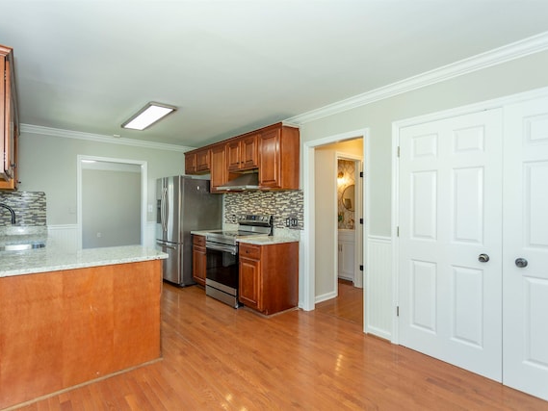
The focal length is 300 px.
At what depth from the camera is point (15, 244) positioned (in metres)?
3.10

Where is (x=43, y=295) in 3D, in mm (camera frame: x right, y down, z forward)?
(-1531, 601, 1971)

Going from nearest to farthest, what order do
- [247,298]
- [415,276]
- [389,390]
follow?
1. [389,390]
2. [415,276]
3. [247,298]

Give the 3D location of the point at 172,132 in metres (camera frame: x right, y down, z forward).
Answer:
(-1.53, -1.10, 4.52)

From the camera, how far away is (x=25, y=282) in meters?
1.91

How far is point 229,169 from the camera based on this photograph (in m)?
4.37

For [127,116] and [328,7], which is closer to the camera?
[328,7]

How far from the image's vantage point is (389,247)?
2.90 metres

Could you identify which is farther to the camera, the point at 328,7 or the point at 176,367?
the point at 176,367

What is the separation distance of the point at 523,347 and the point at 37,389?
129 inches

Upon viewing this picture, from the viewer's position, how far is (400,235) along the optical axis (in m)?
2.83

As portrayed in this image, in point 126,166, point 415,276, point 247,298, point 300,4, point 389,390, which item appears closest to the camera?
point 300,4

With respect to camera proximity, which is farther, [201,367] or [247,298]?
[247,298]

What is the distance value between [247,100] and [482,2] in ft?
6.87

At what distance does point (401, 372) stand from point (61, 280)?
2569mm

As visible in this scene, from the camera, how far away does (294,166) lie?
3.74 metres

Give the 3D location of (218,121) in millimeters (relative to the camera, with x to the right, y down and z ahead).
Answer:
(-750, -1119, 4012)

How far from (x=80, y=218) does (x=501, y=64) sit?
5.31 metres

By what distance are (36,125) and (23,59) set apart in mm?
2312

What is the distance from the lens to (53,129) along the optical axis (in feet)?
14.1

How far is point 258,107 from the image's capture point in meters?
3.44

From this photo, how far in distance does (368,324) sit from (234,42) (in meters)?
2.80

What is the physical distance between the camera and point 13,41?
2.02m
